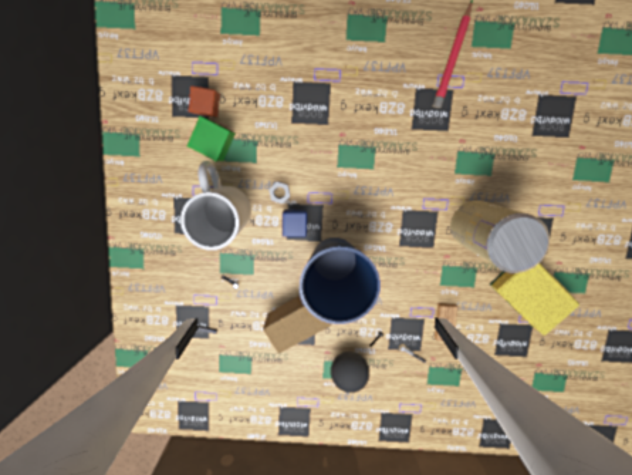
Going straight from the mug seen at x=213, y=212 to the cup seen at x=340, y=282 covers 20 centimeters.
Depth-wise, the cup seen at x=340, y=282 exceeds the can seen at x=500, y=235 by 12 centimeters.
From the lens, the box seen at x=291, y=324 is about 50 centimeters away.
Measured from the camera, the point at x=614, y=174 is 52 centimeters away.
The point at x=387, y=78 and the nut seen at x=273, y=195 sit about 21 centimeters from each other.
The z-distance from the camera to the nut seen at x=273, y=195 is 51 centimeters.
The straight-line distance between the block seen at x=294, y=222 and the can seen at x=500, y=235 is 24 centimeters.
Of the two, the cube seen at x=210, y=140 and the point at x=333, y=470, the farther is the point at x=333, y=470.
